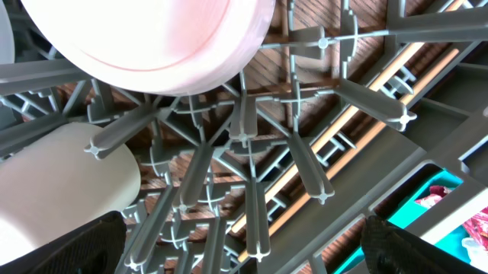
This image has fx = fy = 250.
Question: Looking at this frame, how far are the fingertips from the white plate at (165, 46), in cm?
Answer: About 7.8 cm.

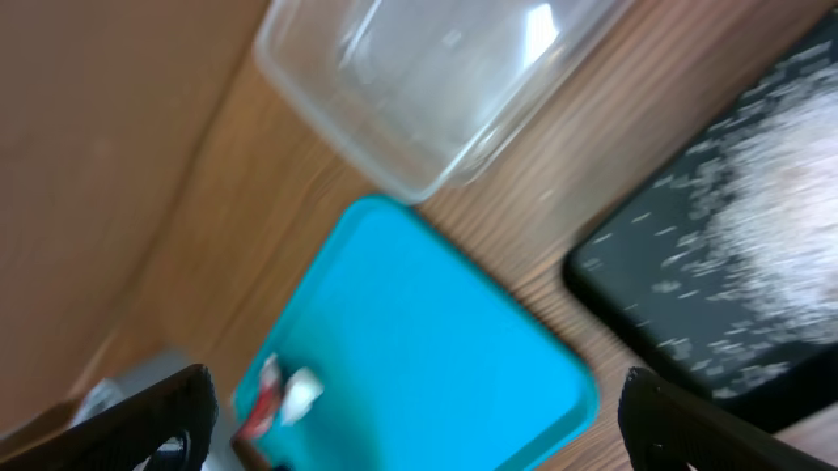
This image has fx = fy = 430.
Question: Looking at this frame, how far are the fingertips from the black tray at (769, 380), in cm?
Answer: About 35.5 cm.

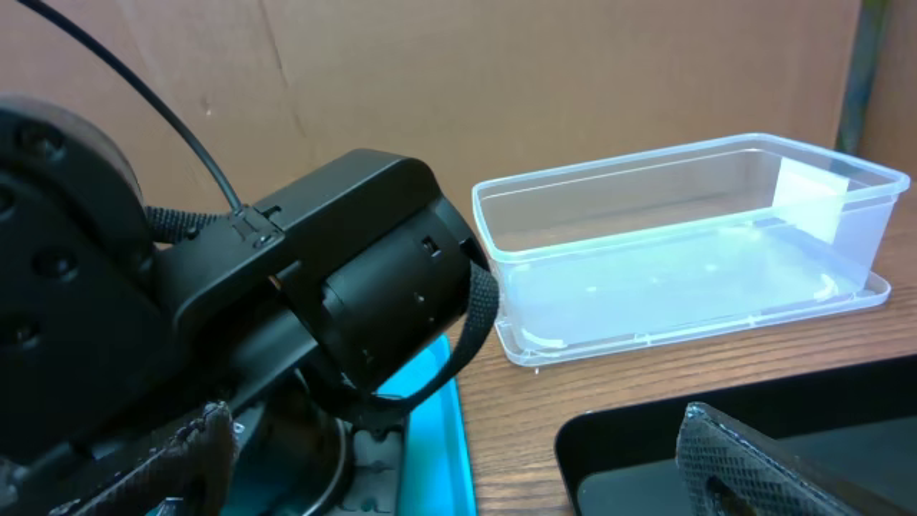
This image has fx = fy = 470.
Question: Looking at this frame, how far are the fingertips from the black tray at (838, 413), in cm?
Answer: About 30.1 cm.

